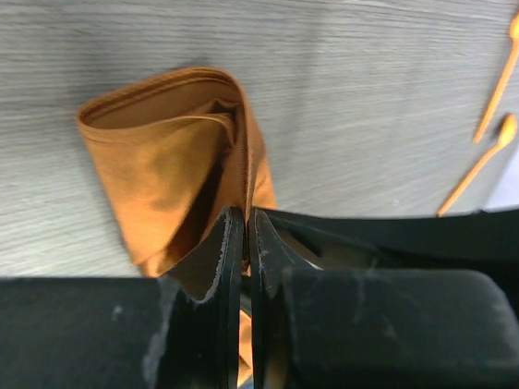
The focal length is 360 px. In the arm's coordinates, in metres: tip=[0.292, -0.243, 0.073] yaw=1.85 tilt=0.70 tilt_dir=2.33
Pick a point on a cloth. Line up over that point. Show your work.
Cloth: pixel (174, 139)
Where the gripper would land: (192, 169)
Error right in the picture ≈ -0.006 m
Error up in the picture ≈ 0.017 m
Picture right, in the arm's axes = (cos(yaw), sin(yaw)) = (cos(1.85), sin(1.85)) = (-0.276, 0.961)
Picture up, in the arm's axes = (-sin(yaw), cos(yaw)) = (-0.961, -0.276)
Move = error right * picture right + error up * picture up = -0.006 * (-0.276, 0.961) + 0.017 * (-0.961, -0.276) = (-0.015, -0.010) m
Target = tip + move = (0.292, -0.243) + (-0.015, -0.010) = (0.277, -0.253) m
Length of the move = sqrt((-0.015)^2 + (-0.010)^2) = 0.018 m
Lined up before moving (within 0.02 m)? 0.018 < 0.02, so yes
